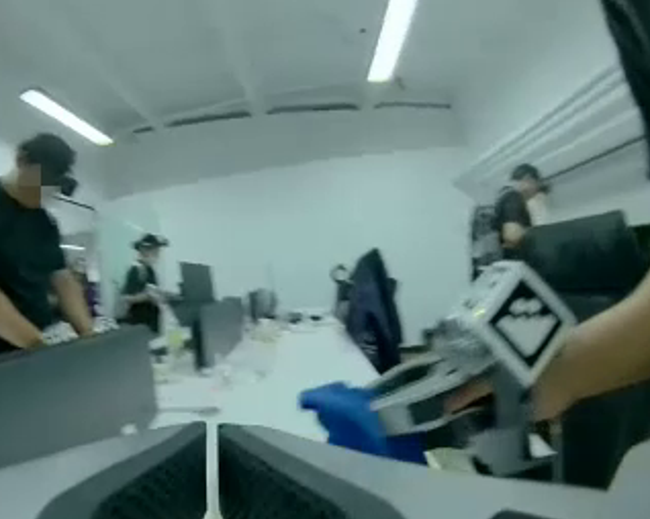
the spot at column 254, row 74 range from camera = 124 inches
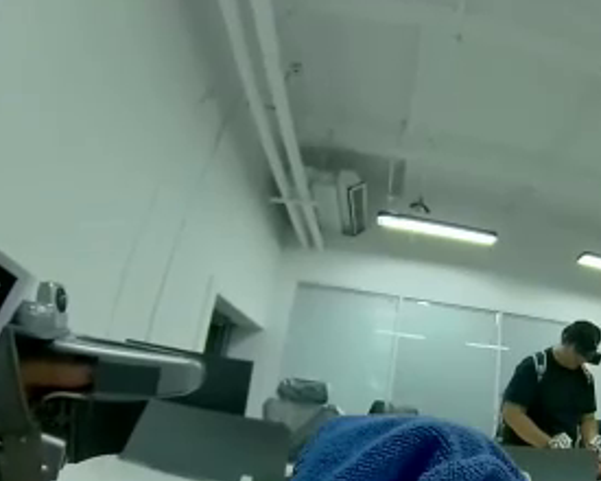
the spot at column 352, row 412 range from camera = 117 inches
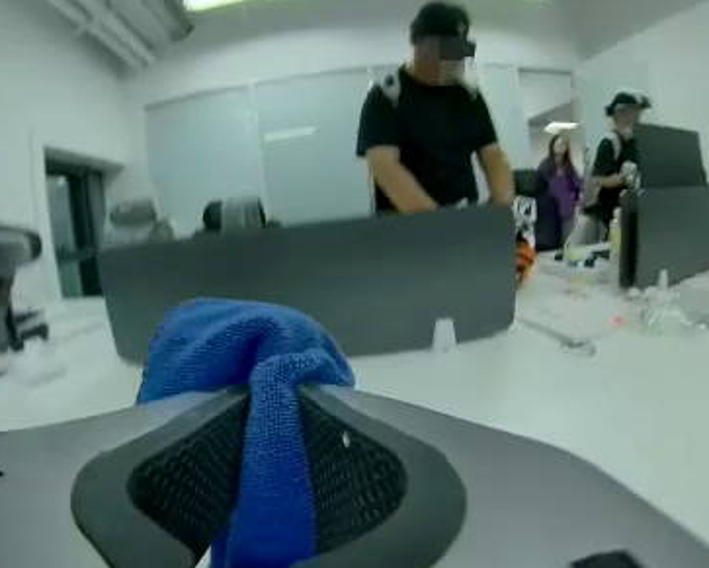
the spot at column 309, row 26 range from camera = 84 inches
